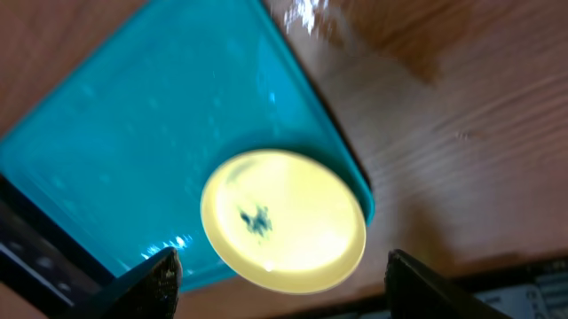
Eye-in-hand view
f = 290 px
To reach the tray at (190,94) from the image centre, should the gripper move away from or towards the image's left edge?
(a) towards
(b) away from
a
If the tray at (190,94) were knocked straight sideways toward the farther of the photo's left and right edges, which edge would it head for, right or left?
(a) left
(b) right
b
